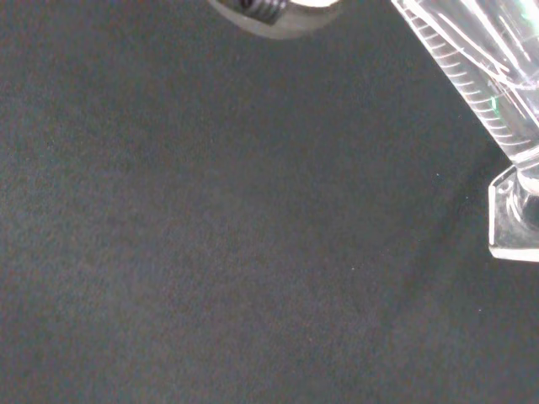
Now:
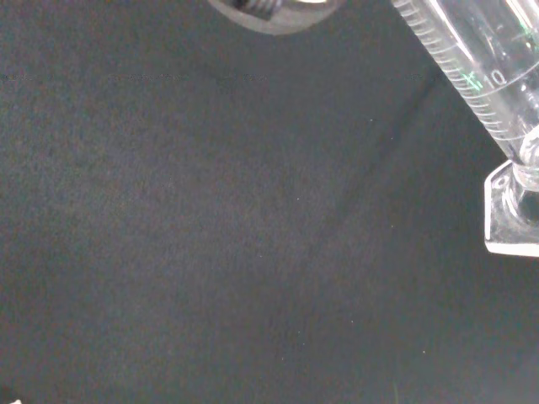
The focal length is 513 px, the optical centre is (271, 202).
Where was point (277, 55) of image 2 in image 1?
[320, 105]
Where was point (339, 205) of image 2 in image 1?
[406, 280]
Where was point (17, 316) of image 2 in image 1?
[38, 393]
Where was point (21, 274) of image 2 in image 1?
[45, 344]
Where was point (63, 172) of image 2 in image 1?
[95, 231]
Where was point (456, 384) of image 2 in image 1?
out of view
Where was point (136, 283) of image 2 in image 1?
[165, 363]
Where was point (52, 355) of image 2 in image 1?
out of view
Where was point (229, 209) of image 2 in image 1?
[271, 279]
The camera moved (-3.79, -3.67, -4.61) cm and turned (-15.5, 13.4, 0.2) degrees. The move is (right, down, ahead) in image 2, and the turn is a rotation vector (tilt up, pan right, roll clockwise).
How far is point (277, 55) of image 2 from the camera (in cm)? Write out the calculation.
Match in image 1: (320, 105)
Lens distortion: small
With the camera's turn undone = (320, 105) rotated by (15.5, -13.4, -0.2) degrees = (197, -52)
Disparity in y = -52 - 55 = -107 px
Pixels from centre = -52 - 202 = -254 px
Depth = (focal length * move down - pixels from centre * move ahead) / disparity = (513 * (-3.67) - (-254) * (-4.61)) / (-107) = (-1882.71 - 1170.94) / (-107) = -3053.65 / (-107) = 28.5 cm
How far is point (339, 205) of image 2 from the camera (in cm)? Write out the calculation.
Match in image 1: (406, 280)
Lens distortion: small
With the camera's turn undone = (406, 280) rotated by (15.5, -13.4, -0.2) degrees = (282, 139)
Disparity in y = 139 - 205 = -66 px
Pixels from centre = 139 - 202 = -63 px
Depth = (focal length * move down - pixels from centre * move ahead) / disparity = (513 * (-3.67) - (-63) * (-4.61)) / (-66) = (-1882.71 - 290.43) / (-66) = -2173.14 / (-66) = 32.9 cm
